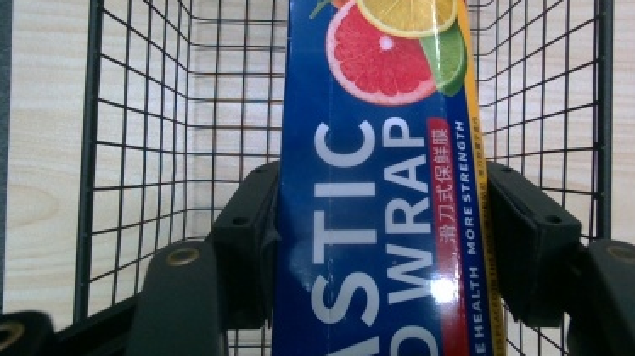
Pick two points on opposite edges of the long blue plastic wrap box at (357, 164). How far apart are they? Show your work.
Physical size ≈ 4.3 cm
Opposite edges: (280, 164), (484, 164)
Apparent size = 484 − 280 = 204 px
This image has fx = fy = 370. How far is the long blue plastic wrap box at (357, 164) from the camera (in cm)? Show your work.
Distance = focal length × physical size / apparent size = 370 × 4.3 / 204 = 7.8 cm
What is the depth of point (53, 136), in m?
0.172
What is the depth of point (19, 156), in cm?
17.1
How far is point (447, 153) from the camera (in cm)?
7.8
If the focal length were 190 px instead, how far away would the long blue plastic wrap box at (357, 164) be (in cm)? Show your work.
Distance = focal length × physical size / apparent size = 190 × 4.3 / 204 = 4.0 cm
